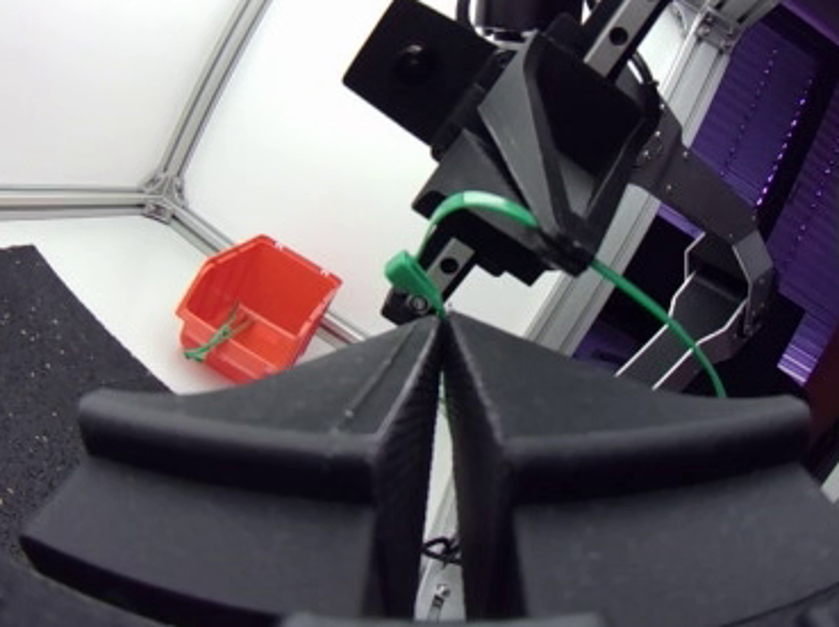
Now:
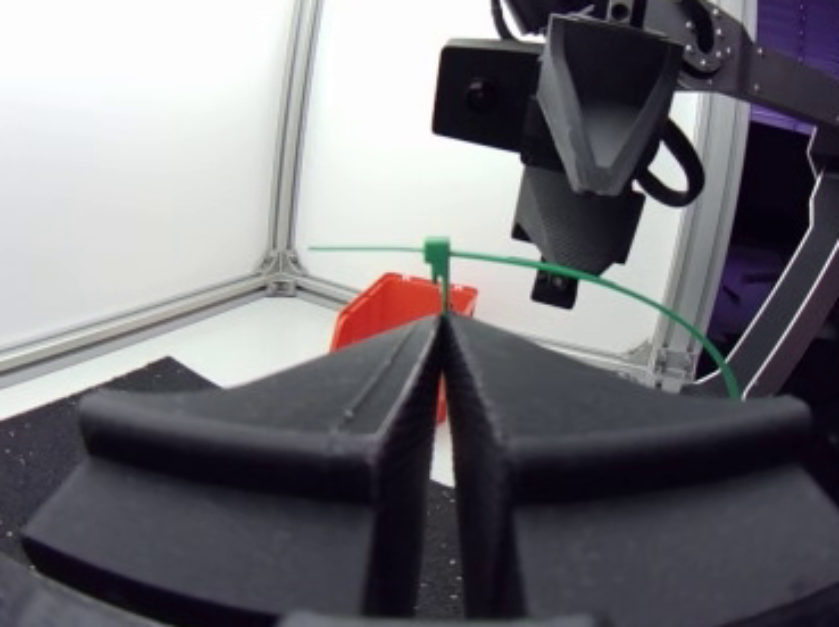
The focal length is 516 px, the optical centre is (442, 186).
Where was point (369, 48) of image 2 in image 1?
[325, 14]
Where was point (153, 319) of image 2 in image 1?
[28, 202]
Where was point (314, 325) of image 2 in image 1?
[178, 259]
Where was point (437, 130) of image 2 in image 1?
moved
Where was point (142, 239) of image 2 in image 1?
[43, 119]
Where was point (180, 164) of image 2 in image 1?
[106, 59]
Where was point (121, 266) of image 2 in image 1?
[15, 140]
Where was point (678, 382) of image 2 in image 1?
hidden
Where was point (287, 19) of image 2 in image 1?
out of view
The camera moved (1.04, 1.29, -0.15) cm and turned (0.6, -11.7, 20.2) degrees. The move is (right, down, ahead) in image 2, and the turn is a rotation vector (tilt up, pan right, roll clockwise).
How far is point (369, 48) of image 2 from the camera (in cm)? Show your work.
In image 1: (325, 14)
Lens distortion: too large to triangulate
Depth ≈ 89.6 cm
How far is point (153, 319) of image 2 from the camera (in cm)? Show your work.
In image 1: (28, 202)
Lens distortion: too large to triangulate
Depth ≈ 66.6 cm
